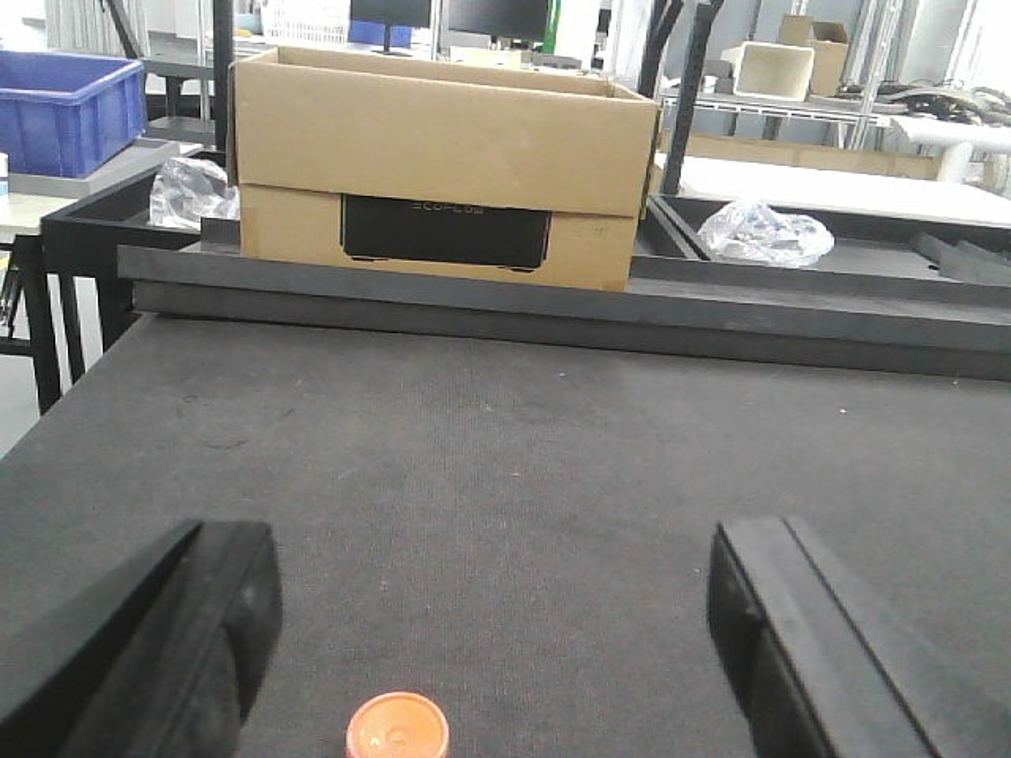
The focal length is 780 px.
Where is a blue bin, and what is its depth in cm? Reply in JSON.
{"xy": [63, 111], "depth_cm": 134.9}
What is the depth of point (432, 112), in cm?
84.3
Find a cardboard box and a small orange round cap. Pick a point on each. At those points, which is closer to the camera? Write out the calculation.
Cardboard box: pixel (444, 166), depth ≈ 86.9 cm
Small orange round cap: pixel (398, 728), depth ≈ 35.7 cm
Depths: 35.7 < 86.9
Closer: small orange round cap
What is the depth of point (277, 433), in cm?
70.6
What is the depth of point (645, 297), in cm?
92.5
